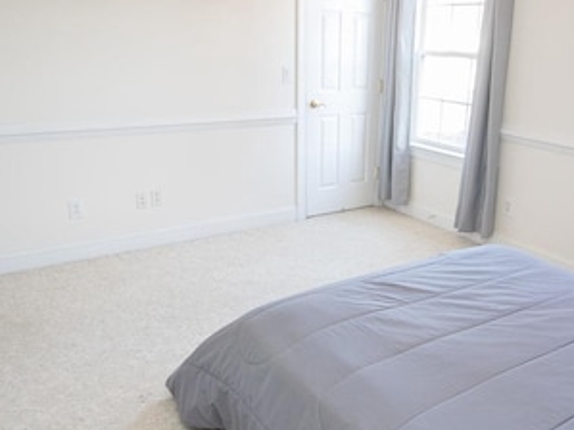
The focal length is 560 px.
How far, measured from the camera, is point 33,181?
11.9ft

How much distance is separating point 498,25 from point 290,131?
172 cm

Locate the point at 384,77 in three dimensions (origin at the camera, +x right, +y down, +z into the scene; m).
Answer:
(0.83, -1.14, 4.53)

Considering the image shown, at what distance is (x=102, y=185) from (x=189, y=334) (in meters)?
1.40

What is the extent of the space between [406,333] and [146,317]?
1.75 meters

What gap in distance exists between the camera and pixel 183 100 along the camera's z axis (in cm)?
394

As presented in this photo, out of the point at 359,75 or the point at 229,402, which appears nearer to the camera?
the point at 229,402

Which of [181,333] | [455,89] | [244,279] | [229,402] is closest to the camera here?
[229,402]

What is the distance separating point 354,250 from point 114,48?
2.03 m

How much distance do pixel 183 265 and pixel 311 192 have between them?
52.7 inches

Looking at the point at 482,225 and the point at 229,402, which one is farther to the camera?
the point at 482,225

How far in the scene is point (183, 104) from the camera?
3942 millimetres

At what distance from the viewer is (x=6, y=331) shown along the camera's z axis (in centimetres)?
299

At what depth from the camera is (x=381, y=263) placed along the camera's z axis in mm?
3709

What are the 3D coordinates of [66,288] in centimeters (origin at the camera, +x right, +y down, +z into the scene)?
(-124, 42, 343)

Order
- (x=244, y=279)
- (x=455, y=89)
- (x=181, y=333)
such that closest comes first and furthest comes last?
(x=181, y=333), (x=244, y=279), (x=455, y=89)

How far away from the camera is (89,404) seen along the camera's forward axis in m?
2.40

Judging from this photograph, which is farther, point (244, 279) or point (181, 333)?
point (244, 279)

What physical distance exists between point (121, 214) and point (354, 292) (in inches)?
92.1

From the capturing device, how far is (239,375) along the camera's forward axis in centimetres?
188

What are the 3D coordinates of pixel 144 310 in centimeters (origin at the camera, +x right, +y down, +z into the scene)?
(-75, 51, 317)

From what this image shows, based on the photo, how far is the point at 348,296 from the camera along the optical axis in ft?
6.57

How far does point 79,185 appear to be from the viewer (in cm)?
375
